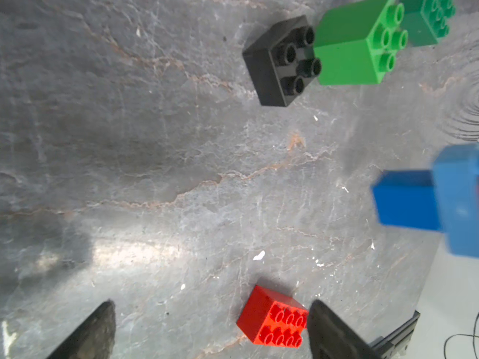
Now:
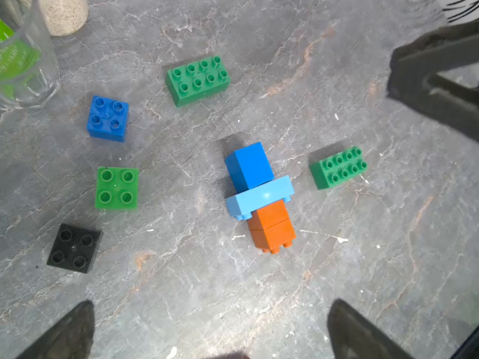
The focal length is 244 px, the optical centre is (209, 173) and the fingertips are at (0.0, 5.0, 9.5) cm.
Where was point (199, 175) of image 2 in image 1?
[364, 105]
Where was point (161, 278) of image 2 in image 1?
[293, 176]
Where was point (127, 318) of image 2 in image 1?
[254, 191]
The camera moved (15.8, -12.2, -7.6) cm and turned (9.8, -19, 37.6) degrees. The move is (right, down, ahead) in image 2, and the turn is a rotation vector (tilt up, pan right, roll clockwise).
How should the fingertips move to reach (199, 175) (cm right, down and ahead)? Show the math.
Same point in image 1: (364, 105)
Lens distortion: small
Corrected for the turn = (364, 105) rotated by (-9.8, 19, -37.6) degrees = (401, 12)
Parallax in x = 401 - 199 = 202 px
Pixels from centre = 401 - 209 = 192 px
Depth = (focal length * move right - pixels from centre * move ahead) / parallax = (244 * 15.8 - 192 * (-7.6)) / 202 = (3855.2 - (-1459.2)) / 202 = 5314.4 / 202 = 26.3 cm
Right of the camera = (x - centre x) * depth / focal length = (199 - 209) * 26.3 / 244 = -1.1 cm
Down from the camera = (y - centre y) * depth / focal length = (175 - 173) * 26.3 / 244 = 0.2 cm
Offset = (right, down, depth) - fingertips = (-1.1, 0.2, 26.3) - (0.0, 5.0, 9.5) = (-1.1, -4.8, 16.8) cm
Between the fingers? no
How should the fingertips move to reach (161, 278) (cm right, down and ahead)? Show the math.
Same point in image 1: (293, 176)
Lens distortion: small
Corrected for the turn = (293, 176) rotated by (-9.8, 19, -37.6) degrees = (387, 129)
Parallax in x = 387 - 161 = 226 px
Pixels from centre = 387 - 209 = 178 px
Depth = (focal length * move right - pixels from centre * move ahead) / parallax = (244 * 15.8 - 178 * (-7.6)) / 226 = (3855.2 - (-1352.8)) / 226 = 5208 / 226 = 23.0 cm
Right of the camera ~ -4.5 cm
Down from the camera ~ 9.3 cm
Offset = (right, down, depth) - fingertips = (-4.5, 9.3, 23.0) - (0.0, 5.0, 9.5) = (-4.5, 4.3, 13.5) cm
Between the fingers? no
